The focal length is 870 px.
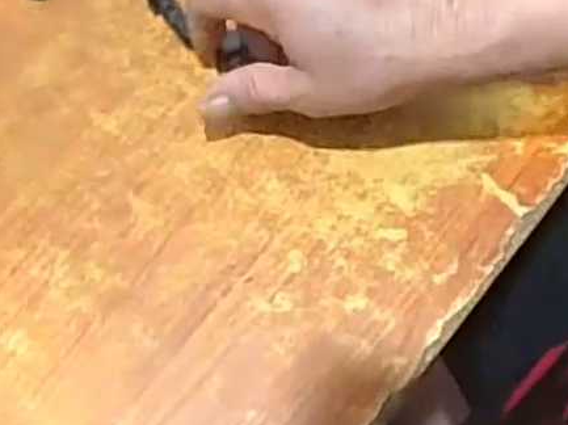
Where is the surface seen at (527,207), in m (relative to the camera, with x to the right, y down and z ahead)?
(0.113, -0.002, 0.404)

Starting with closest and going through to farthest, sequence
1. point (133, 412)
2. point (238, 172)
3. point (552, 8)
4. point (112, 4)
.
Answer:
1. point (552, 8)
2. point (133, 412)
3. point (238, 172)
4. point (112, 4)

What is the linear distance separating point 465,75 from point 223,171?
12.9 cm

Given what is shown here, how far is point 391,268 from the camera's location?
0.398 m

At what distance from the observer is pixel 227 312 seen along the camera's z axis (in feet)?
1.290

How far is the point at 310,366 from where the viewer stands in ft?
1.244

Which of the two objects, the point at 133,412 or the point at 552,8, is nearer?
the point at 552,8

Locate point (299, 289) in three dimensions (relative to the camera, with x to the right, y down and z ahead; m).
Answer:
(0.007, 0.035, 0.396)

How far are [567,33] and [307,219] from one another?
14.2cm

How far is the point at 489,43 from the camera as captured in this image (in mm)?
348

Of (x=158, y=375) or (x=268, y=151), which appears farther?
(x=268, y=151)

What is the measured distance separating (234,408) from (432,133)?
16.5 cm

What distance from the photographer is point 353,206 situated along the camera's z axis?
1.351ft

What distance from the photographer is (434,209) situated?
40.8 centimetres

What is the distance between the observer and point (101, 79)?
0.447 metres

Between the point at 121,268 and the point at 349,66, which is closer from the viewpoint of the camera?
the point at 349,66

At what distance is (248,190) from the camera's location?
0.418 m

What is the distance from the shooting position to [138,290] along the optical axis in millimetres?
402

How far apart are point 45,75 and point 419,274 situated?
21.8 cm

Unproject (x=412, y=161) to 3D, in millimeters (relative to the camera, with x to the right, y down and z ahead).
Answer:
(61, -24, 416)

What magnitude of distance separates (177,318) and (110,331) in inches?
1.22

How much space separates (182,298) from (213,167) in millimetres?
68

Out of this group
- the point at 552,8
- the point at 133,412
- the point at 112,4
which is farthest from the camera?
the point at 112,4
